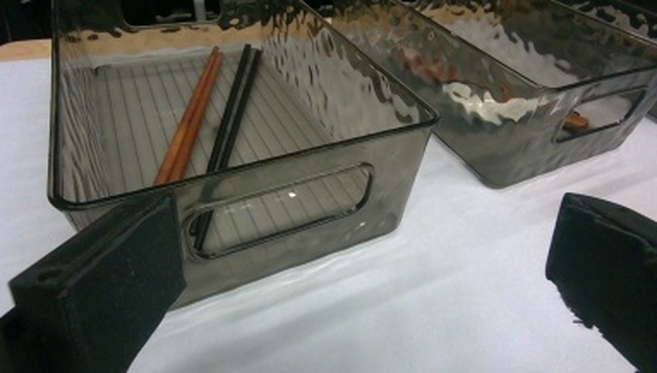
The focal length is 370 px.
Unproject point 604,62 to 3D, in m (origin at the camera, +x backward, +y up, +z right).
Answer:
(-0.305, 0.102, 0.228)

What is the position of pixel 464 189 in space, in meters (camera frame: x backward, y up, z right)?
(-0.252, -0.002, 0.092)

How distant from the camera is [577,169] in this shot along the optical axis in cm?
28.1

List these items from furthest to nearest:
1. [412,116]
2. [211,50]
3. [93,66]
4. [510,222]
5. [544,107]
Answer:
[211,50], [93,66], [510,222], [544,107], [412,116]

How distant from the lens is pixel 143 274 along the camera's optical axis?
0.071 metres

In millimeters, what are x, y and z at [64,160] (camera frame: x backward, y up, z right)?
(-136, 9, -97)

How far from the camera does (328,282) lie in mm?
191

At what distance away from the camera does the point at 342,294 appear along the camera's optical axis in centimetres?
18.7

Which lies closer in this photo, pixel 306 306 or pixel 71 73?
pixel 306 306

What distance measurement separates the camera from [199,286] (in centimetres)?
16.8

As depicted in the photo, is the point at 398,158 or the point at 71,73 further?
the point at 71,73

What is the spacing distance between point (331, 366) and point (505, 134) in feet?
0.564

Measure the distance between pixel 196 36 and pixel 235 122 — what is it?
0.422ft

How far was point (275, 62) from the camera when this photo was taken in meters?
0.342

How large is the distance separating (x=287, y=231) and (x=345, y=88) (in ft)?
0.372

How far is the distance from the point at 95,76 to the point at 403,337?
31.5cm

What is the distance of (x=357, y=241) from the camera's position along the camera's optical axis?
20.7 cm

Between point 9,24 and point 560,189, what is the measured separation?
4.747 ft

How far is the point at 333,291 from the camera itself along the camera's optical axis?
18.7 cm

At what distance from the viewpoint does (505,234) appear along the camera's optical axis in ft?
0.740

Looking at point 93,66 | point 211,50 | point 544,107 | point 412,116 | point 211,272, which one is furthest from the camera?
point 211,50

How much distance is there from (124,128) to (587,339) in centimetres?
31.0
